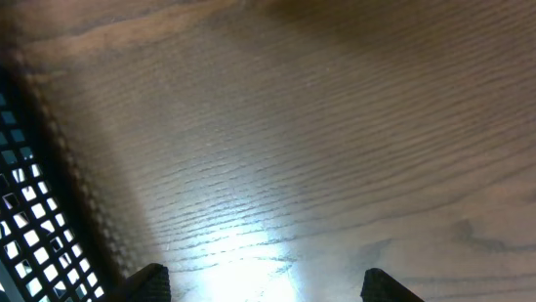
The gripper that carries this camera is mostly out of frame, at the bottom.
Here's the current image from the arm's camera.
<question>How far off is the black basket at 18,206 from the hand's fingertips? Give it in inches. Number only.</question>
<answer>7</answer>
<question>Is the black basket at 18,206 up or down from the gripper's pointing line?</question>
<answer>down</answer>
